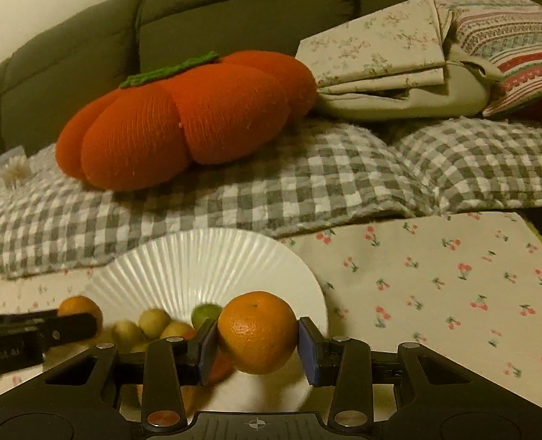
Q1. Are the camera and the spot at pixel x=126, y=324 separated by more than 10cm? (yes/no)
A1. Yes.

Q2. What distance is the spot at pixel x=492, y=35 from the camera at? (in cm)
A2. Depth: 35.0cm.

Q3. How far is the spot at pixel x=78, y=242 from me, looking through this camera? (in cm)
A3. It's roughly 32.9cm from the lens.

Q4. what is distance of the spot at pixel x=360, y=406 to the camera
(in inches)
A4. I'd say 2.3in.

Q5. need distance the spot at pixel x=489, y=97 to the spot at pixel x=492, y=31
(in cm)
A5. About 12.4cm.

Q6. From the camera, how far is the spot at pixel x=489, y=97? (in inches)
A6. 14.6in from the camera.

